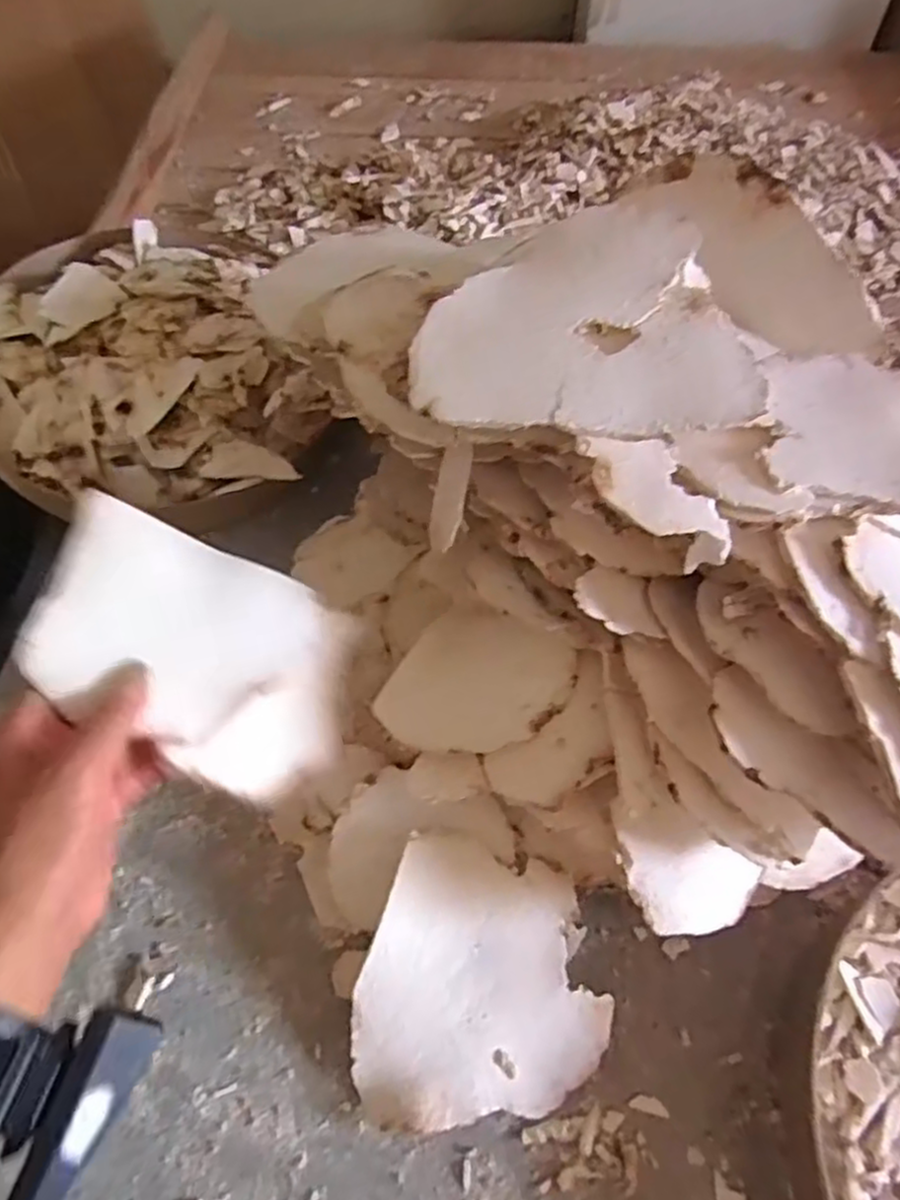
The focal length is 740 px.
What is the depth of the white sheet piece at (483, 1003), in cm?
38.5
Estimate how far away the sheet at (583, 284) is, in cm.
34.0
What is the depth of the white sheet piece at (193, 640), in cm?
37.0
